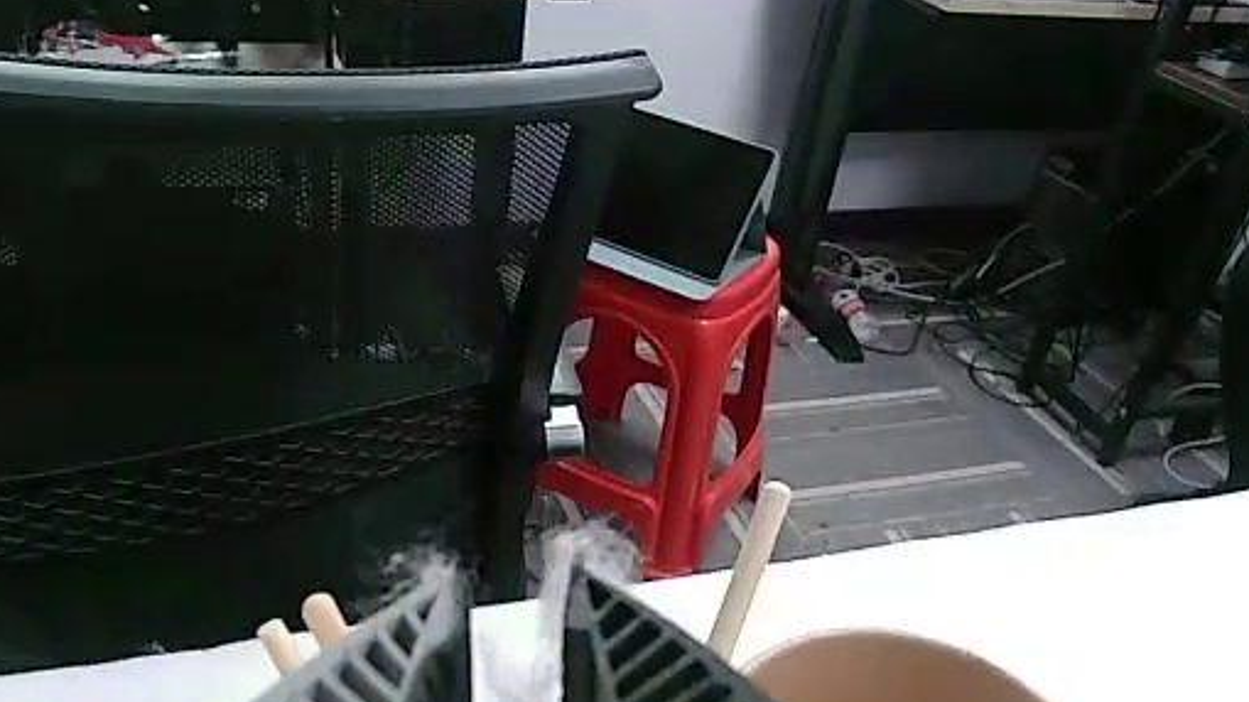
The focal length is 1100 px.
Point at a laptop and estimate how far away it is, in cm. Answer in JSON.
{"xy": [690, 192], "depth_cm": 140.0}
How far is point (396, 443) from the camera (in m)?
0.73
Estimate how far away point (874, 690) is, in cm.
24.6
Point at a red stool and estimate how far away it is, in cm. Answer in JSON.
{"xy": [673, 511], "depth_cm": 153.9}
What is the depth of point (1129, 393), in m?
1.94
